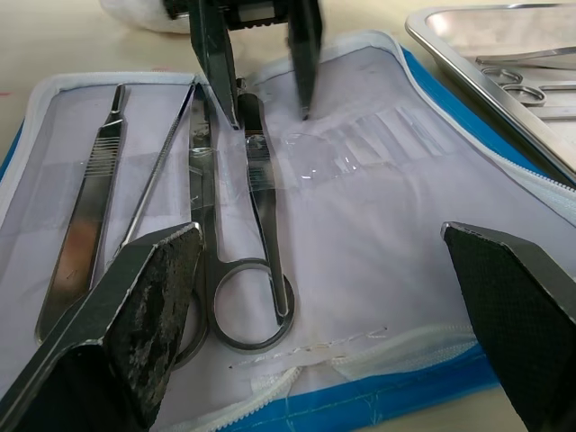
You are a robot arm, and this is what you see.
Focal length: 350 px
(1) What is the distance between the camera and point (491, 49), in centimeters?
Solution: 20.3 cm
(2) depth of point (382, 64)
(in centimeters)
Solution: 16.7 cm
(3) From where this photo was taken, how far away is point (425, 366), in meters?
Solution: 0.080 m
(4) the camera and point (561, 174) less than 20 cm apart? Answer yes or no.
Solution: yes
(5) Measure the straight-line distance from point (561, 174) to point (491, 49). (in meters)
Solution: 0.124 m
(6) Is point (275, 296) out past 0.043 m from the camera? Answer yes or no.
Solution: yes
